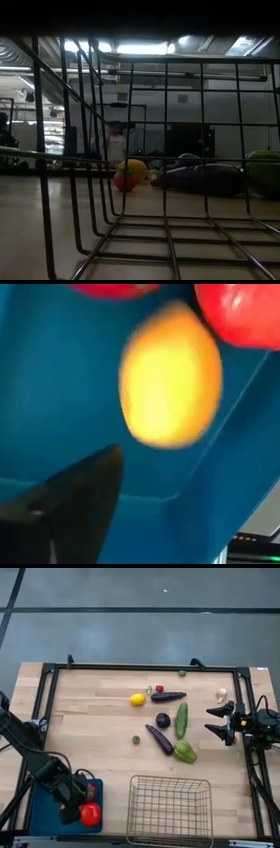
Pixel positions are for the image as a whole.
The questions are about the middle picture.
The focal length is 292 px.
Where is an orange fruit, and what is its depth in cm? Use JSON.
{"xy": [171, 385], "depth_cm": 15.7}
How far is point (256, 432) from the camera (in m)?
0.22
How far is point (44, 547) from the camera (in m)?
0.06
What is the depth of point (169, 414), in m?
0.16
